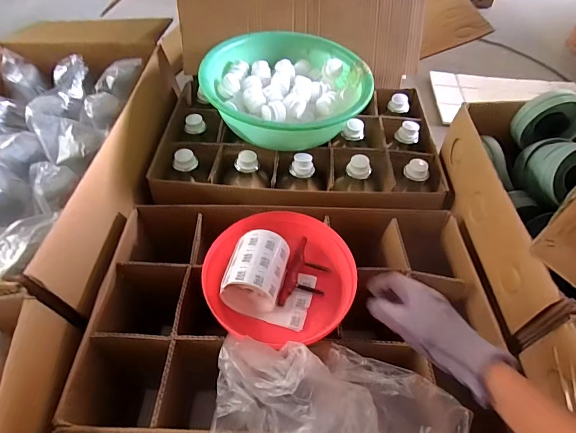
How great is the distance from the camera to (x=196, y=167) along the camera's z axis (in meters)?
0.810

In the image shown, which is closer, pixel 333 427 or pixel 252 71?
pixel 333 427

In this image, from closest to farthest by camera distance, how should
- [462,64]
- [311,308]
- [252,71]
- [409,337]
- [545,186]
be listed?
[409,337] < [311,308] < [545,186] < [252,71] < [462,64]

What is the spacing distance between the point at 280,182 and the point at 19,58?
0.767 meters

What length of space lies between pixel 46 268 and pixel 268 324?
0.337 m

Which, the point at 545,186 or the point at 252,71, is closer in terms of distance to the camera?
the point at 545,186

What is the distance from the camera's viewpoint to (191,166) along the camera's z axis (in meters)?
0.789

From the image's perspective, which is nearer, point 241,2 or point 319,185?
point 319,185

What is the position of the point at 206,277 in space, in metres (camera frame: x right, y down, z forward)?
(-0.125, 0.093, 0.562)

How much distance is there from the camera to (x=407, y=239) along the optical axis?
77.8 centimetres

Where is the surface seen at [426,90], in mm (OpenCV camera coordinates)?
(561, -508, 1481)

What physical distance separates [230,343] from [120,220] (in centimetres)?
35.4

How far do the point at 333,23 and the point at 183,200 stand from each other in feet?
1.893

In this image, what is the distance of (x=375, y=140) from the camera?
891mm

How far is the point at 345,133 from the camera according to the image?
86.7cm

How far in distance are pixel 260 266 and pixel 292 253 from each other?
0.099 metres

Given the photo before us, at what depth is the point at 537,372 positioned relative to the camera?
19.93 inches

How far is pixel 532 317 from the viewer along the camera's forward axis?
525 mm

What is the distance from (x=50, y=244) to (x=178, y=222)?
10.88 inches

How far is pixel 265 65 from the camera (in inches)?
33.70

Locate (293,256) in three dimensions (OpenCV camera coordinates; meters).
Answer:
(0.010, 0.066, 0.613)

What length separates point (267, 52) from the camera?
2.925ft

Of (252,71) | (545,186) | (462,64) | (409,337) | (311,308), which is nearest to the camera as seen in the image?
(409,337)
